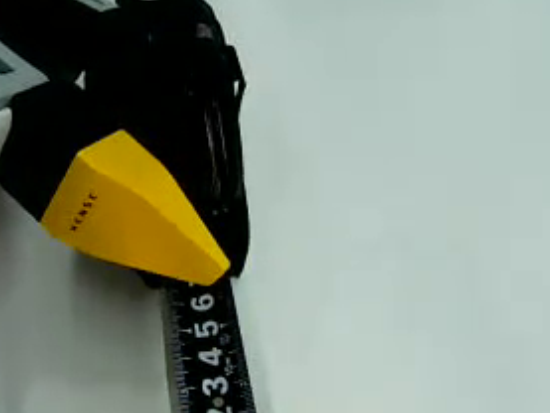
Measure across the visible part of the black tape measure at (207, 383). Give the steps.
Actual size ≈ 2.1 cm
Edges: (175, 388), (248, 378)
Size in the image = √((248 − 175)² + (388 − 378)²) = 74 px
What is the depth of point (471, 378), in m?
0.130
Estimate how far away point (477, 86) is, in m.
0.214
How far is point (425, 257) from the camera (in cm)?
15.7
